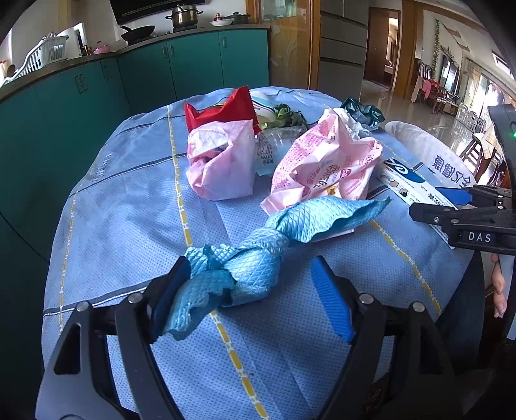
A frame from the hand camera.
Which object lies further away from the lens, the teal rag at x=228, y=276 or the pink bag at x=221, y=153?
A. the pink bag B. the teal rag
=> A. the pink bag
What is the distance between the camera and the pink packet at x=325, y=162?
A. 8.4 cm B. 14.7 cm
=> B. 14.7 cm
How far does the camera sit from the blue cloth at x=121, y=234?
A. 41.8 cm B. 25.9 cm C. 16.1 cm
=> C. 16.1 cm
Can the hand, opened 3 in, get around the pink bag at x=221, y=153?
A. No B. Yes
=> B. Yes
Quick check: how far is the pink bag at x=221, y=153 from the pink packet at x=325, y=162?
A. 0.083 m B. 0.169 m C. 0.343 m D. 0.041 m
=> A. 0.083 m
